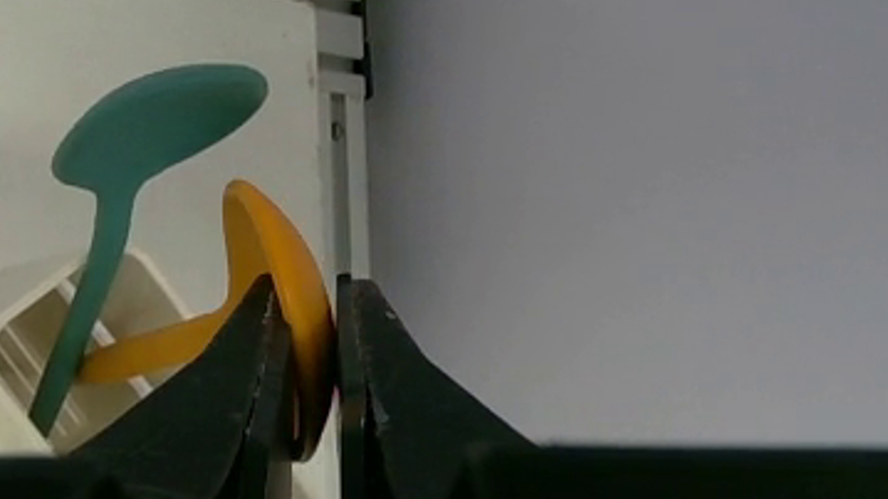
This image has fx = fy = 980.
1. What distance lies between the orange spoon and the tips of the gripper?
1.4 cm
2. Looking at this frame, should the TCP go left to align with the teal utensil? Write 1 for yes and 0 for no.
1
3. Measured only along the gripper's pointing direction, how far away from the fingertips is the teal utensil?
4.1 cm
